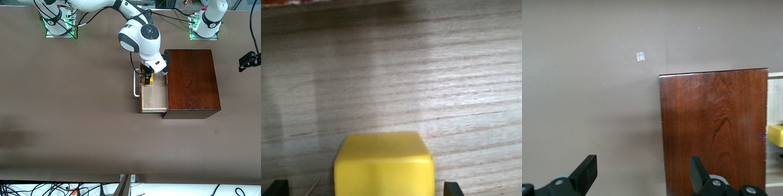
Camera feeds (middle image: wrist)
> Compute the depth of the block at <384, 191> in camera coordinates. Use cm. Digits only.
13.8
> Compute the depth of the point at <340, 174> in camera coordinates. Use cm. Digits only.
13.5
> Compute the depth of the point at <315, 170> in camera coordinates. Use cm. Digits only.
17.9
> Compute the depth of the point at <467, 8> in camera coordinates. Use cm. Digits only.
17.3
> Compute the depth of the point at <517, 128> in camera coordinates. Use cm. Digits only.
18.6
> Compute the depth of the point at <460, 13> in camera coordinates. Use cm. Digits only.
17.3
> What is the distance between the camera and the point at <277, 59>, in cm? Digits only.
16.8
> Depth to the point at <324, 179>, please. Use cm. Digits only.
18.0
